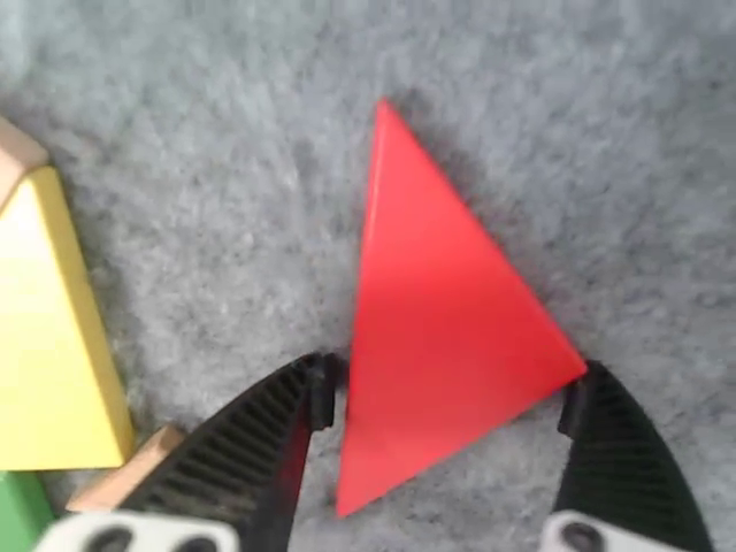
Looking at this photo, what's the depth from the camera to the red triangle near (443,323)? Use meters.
Around 0.102 m.
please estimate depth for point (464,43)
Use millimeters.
Maybe 90 mm.
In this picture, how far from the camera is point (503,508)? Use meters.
It's 0.133 m away.
